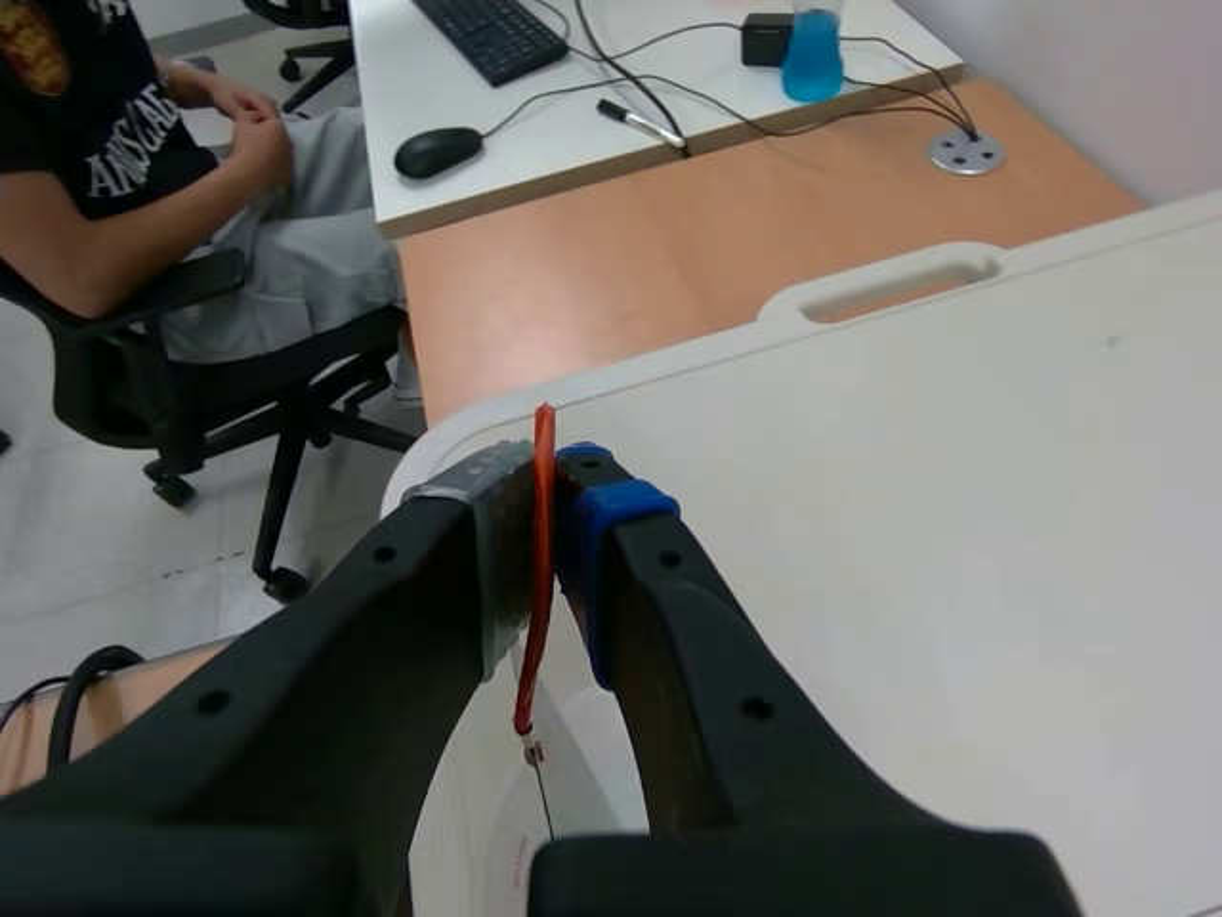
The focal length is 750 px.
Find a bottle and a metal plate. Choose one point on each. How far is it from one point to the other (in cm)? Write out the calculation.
Bottle: at (812, 75), depth ≈ 82.9 cm
Metal plate: at (957, 153), depth ≈ 76.3 cm
Difference across the image ≈ 17.5 cm
Depth difference = 82.9 − 76.3 = 6.6 cm
Straight-line distance = √(difference across the image² + depth difference²) = √(17.5² + 6.6²) = 18.7 cm
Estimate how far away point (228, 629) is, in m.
1.351
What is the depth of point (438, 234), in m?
0.808
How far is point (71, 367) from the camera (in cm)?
99.9
